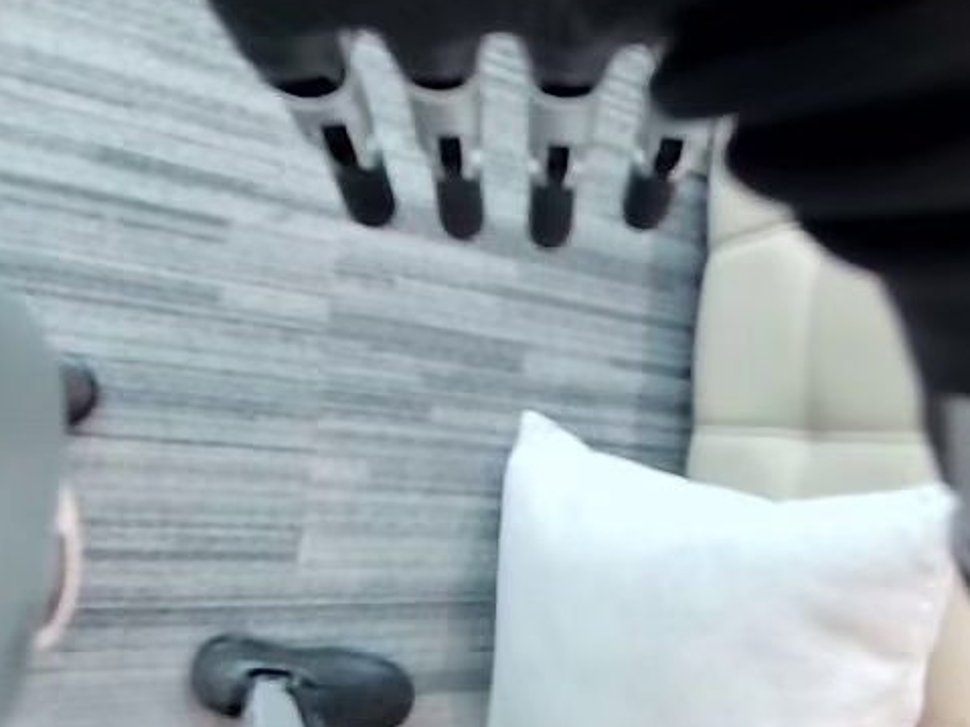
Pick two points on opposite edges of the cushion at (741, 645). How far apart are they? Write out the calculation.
True size ~ 33.5 cm
Endpoints: (498, 627), (924, 660)
Size in pixels = sqrt((924 - 498)**2 + (660 - 627)**2) = 427 px
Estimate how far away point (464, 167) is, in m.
0.19
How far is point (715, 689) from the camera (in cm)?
37.4
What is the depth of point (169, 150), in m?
0.53
